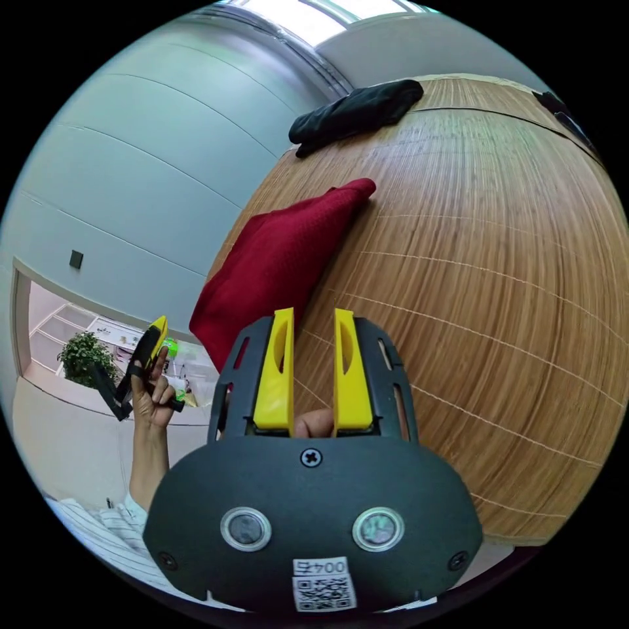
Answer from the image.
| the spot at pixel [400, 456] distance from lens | 4.4 centimeters |
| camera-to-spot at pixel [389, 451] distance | 4.5 centimeters |
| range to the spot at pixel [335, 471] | 4.2 centimeters |
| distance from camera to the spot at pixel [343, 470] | 4.2 centimeters |
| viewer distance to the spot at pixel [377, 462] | 4.3 centimeters |
